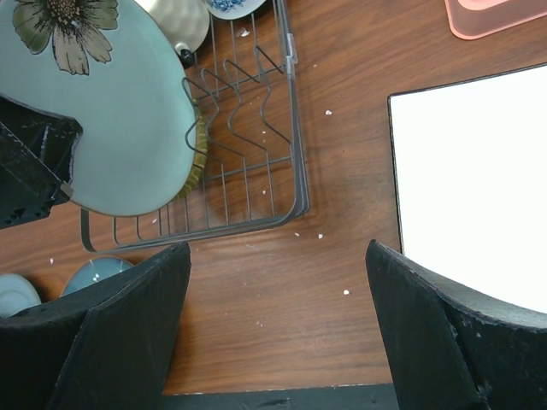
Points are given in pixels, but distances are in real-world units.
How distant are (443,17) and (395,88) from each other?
3.25 inches

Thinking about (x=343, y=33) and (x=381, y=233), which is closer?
(x=381, y=233)

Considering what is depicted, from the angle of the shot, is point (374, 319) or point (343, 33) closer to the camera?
point (374, 319)

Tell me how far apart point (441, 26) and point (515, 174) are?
0.173 metres

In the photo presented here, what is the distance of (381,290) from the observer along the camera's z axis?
127 mm

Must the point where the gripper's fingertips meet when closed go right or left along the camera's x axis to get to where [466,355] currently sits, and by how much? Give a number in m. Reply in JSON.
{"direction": "right", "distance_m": 0.040}

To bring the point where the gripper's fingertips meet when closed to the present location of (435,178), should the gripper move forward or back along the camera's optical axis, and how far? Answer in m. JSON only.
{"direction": "forward", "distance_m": 0.140}

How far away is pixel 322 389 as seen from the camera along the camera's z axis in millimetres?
347

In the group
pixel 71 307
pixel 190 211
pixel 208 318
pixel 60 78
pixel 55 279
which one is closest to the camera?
pixel 71 307

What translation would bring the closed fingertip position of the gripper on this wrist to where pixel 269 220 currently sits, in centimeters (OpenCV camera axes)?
(-1.1, -0.6, 23.2)

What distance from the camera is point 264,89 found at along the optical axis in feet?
1.363

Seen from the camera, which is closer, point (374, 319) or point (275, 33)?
point (374, 319)

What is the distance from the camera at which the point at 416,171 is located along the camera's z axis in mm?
296

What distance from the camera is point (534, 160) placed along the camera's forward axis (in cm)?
26.4

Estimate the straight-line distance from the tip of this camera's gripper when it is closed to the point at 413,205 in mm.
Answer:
189

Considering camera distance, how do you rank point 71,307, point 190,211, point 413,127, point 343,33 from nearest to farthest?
point 71,307
point 413,127
point 343,33
point 190,211

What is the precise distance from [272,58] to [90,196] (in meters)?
0.272

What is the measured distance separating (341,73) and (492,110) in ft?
0.533

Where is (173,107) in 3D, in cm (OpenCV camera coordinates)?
(-11.3, -11.0, 35.6)

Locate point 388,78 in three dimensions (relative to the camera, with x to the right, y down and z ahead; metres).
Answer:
(0.114, -0.139, 0.352)

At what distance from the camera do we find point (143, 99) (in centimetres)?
32.4

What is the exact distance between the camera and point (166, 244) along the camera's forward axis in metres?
0.457

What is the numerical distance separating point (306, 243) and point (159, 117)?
20.2 cm

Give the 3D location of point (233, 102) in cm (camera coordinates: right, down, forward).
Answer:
(-6.0, -13.9, 43.3)

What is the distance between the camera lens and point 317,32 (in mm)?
393

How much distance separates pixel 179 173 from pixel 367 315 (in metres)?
0.242

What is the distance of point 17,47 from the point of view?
0.233m
